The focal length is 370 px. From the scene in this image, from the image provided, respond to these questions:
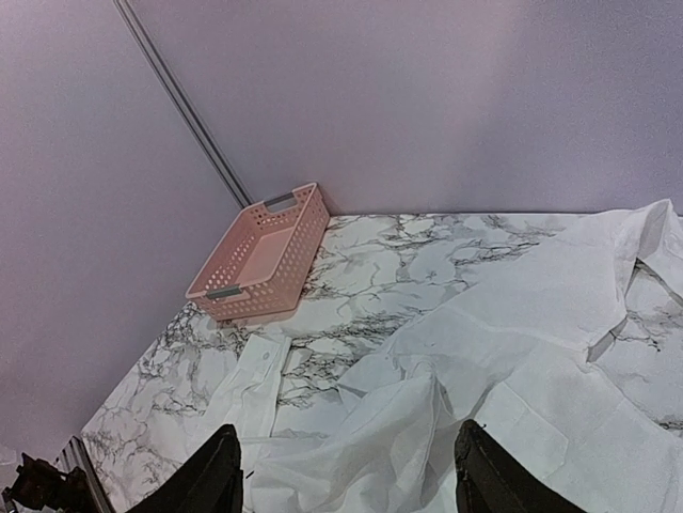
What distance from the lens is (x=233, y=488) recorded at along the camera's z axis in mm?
83

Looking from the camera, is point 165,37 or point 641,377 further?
point 165,37

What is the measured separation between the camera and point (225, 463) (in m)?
0.080

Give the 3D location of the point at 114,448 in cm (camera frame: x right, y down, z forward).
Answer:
(-41.0, 34.6, 50.1)

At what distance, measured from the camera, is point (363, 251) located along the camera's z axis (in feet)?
2.081

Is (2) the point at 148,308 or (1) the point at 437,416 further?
(2) the point at 148,308

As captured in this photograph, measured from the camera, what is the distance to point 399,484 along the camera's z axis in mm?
247

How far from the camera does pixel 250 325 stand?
2.016 ft

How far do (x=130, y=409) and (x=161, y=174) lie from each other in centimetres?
51.9

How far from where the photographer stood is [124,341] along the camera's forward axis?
2.308ft

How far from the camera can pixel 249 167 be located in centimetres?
83.6

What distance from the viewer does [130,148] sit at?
69.6 cm

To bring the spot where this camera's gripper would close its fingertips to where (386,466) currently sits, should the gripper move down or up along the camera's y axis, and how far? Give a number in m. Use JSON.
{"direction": "down", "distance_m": 0.109}

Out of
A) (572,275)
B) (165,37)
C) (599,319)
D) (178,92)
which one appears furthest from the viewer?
(178,92)

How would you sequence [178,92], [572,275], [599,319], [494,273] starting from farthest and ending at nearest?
[178,92] > [494,273] > [572,275] > [599,319]

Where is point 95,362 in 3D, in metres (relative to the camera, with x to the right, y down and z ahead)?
(-0.543, 0.236, 0.648)

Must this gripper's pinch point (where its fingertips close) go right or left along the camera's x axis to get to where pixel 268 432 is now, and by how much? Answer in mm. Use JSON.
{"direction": "left", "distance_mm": 96}

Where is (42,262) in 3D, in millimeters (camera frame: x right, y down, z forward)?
(-605, 15, 559)

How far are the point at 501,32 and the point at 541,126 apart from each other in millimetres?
134

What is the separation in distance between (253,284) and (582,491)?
501 millimetres

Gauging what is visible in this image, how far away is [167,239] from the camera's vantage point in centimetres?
78.4

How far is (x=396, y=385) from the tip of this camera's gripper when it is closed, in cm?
18.1

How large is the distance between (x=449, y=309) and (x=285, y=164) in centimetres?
48.6

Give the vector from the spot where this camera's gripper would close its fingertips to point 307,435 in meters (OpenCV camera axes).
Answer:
(-0.043, 0.160, 0.300)

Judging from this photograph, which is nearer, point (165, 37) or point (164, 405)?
point (164, 405)

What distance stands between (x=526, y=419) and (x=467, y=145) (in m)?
0.378

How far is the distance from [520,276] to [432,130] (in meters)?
0.248
